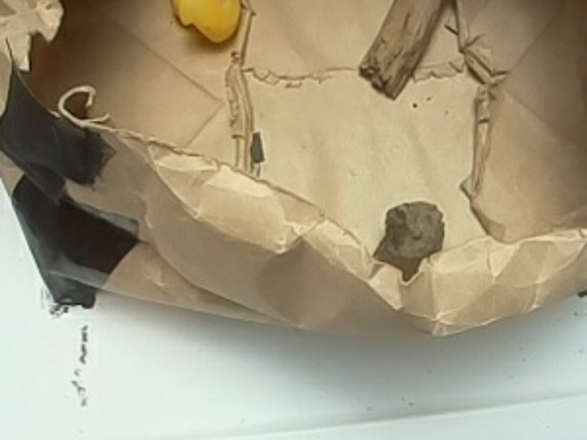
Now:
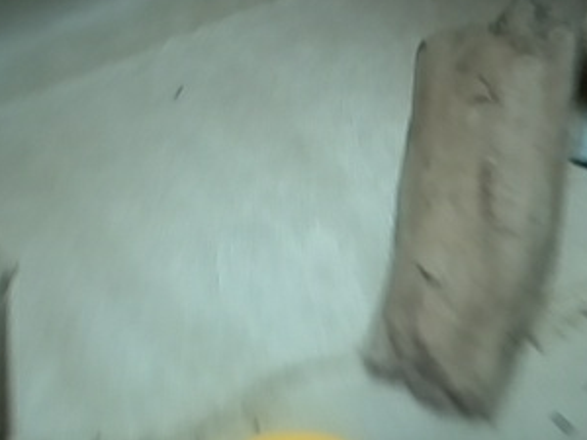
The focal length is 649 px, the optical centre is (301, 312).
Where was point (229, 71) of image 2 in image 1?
out of view
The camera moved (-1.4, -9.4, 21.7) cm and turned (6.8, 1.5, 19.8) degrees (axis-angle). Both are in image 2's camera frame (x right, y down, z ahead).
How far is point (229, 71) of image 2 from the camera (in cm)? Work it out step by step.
In image 1: out of view, so can't triangulate
Depth ≈ 10.9 cm
